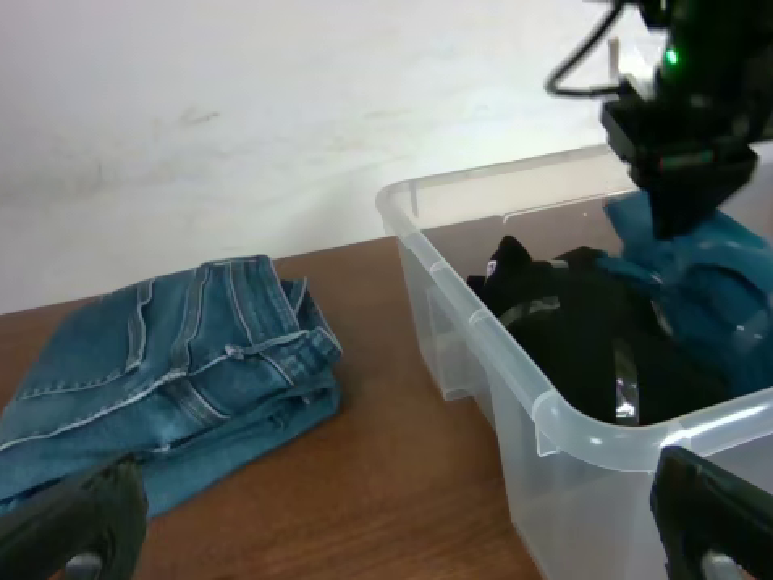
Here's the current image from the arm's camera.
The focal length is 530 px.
In the image, the sideways direction toward the blue jeans at pixel column 180, row 377 for the gripper is left.
To reach the black garment at pixel column 579, row 320, the blue jeans at pixel column 180, row 377 would have to move horizontally in the image, toward the right.
Horizontally, the teal garment at pixel column 768, row 322 falls on this side of the gripper in the photo: right
